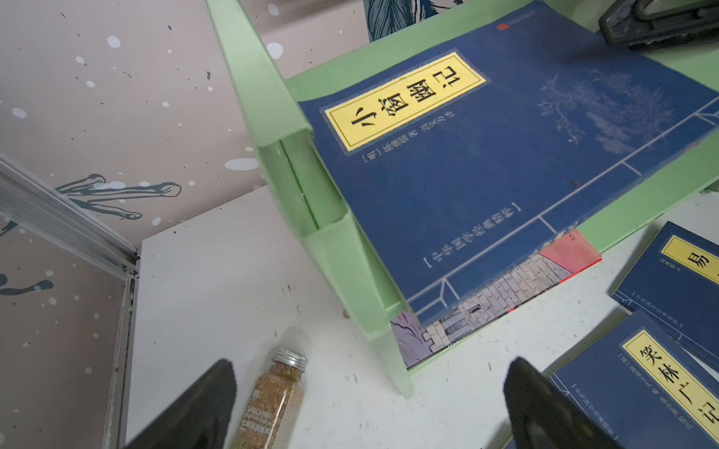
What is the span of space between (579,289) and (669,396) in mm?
116

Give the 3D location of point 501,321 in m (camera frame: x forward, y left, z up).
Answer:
(0.373, -0.178, -0.112)

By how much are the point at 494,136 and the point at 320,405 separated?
34.5 cm

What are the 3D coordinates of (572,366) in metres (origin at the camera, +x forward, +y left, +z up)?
(0.326, -0.233, -0.144)

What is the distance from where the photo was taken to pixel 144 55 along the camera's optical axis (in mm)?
382

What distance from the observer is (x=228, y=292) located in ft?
1.539

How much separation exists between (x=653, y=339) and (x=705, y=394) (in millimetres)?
52

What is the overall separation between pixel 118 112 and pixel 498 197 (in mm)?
510

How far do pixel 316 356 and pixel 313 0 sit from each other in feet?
1.512

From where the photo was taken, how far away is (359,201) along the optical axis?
5.61 inches

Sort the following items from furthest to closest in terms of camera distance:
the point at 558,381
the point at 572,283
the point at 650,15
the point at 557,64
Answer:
the point at 572,283
the point at 558,381
the point at 557,64
the point at 650,15

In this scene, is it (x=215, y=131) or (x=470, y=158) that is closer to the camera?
(x=470, y=158)

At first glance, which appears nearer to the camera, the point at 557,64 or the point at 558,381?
the point at 557,64

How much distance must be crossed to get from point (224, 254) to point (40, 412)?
0.259 m

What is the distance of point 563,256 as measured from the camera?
0.875ft

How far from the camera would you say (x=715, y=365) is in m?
0.304

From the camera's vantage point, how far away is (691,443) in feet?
0.905

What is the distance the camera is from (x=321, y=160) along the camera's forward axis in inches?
6.16

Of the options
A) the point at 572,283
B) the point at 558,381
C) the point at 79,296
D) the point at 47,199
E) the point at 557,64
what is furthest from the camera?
the point at 79,296

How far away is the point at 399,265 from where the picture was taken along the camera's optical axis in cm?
12.5

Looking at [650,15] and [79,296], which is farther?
[79,296]

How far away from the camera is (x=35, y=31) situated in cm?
32.9

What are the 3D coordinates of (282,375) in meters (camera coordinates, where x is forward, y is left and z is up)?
(0.349, 0.086, -0.158)
